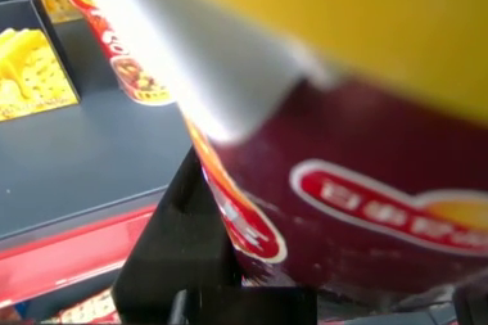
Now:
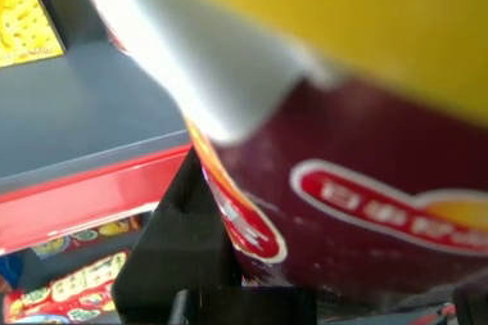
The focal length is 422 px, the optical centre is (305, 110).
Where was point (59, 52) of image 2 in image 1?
[74, 100]
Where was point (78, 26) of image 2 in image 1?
[92, 76]
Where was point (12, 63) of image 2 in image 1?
[29, 113]
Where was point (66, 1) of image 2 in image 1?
[79, 53]
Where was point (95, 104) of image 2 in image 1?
[108, 153]
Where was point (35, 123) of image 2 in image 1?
[52, 173]
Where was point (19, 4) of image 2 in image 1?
[39, 61]
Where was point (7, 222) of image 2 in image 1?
[27, 269]
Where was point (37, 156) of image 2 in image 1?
[56, 205]
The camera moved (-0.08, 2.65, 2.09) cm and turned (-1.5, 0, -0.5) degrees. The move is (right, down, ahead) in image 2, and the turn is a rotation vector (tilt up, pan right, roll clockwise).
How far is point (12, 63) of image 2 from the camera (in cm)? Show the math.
Match in image 1: (29, 113)
Lens distortion: too large to triangulate
Estimated depth ≈ 30.7 cm
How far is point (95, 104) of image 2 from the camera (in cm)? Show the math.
Match in image 1: (108, 153)
Lens distortion: small
Corrected for the turn = (108, 153) rotated by (1.5, 0, 0.5) degrees = (108, 140)
Shift in y = 140 - 104 = 36 px
Pixels from centre = 140 - 110 = 30 px
Depth = (focal length × move down - pixels from centre × move ahead) / shift = (422 × 2.65 - 30 × 2.09) / 36 = (1118.3 - 62.7) / 36 = 1055.6 / 36 = 29.3 cm
